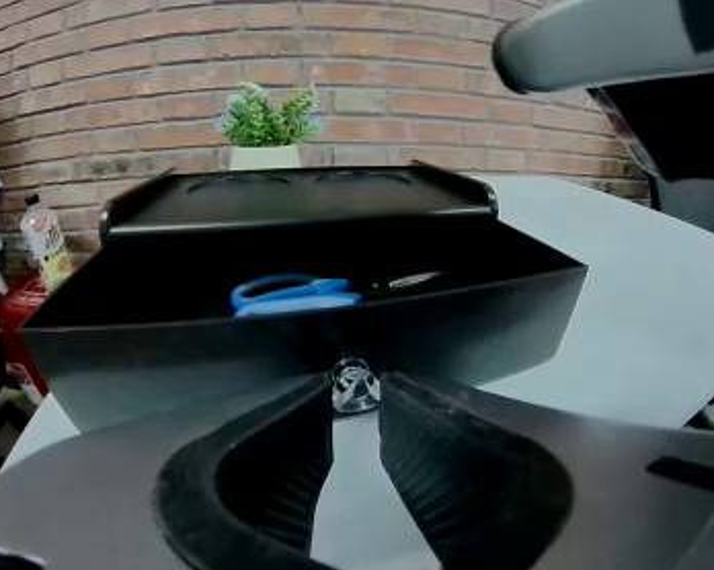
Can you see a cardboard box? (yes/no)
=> No
